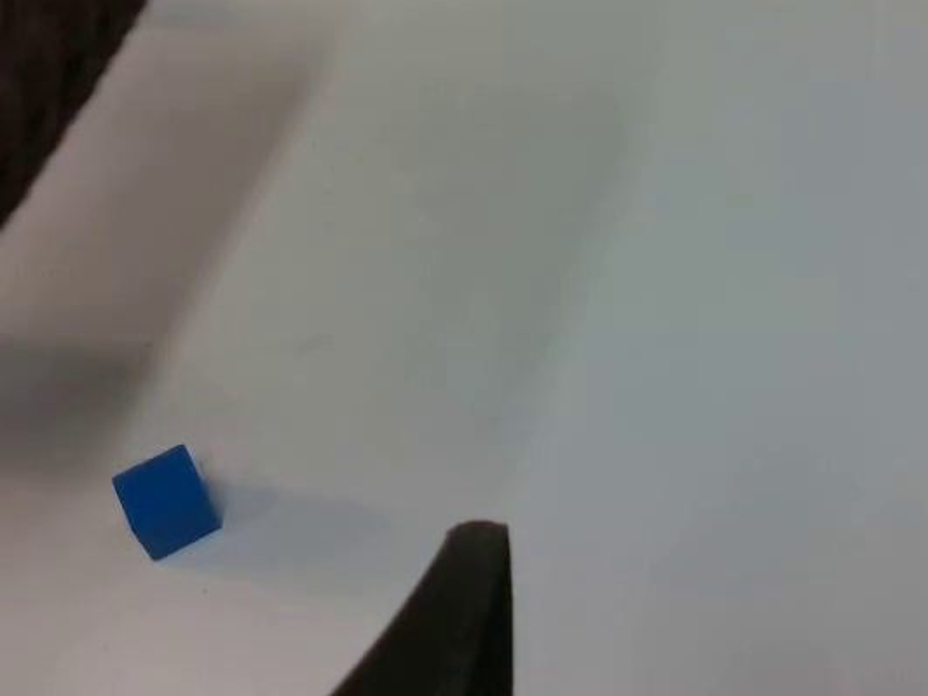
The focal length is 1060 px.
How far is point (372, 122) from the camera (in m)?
0.593
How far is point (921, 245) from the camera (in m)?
0.524
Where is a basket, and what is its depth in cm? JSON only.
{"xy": [56, 6], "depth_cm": 32.6}
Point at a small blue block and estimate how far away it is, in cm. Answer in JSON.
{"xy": [164, 499], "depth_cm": 40.6}
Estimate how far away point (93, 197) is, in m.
0.558
